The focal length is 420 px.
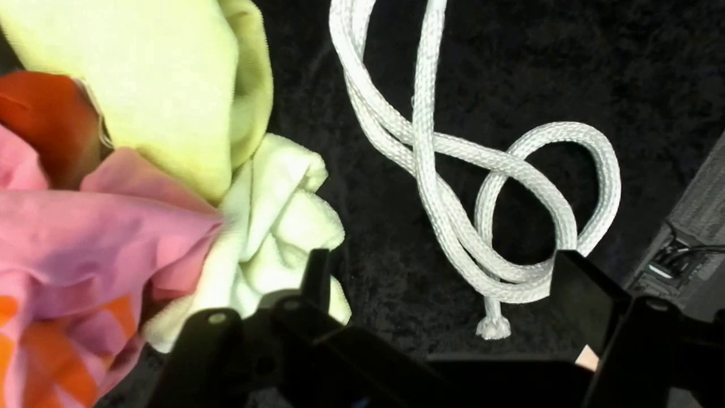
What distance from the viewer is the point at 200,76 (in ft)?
0.76

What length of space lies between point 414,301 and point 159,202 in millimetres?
206

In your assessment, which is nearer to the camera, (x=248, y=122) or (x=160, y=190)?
(x=160, y=190)

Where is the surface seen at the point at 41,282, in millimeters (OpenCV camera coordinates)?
(-125, 30, 162)

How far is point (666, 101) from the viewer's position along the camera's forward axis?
11.41 inches

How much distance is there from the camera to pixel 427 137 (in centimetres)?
27.5

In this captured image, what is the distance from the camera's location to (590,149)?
0.29 meters

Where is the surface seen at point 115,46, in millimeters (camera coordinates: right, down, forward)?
(-135, -87, 227)

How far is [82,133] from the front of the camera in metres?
0.24

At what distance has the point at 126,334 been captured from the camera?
21.6 centimetres

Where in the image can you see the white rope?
[425,153]

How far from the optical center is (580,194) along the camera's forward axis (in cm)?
30.7

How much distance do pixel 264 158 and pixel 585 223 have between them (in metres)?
0.24

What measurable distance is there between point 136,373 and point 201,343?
0.31 m

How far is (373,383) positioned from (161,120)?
0.21 metres

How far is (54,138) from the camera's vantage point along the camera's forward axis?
226 millimetres

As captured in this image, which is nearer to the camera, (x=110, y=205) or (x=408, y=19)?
(x=110, y=205)

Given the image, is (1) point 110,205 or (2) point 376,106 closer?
(1) point 110,205
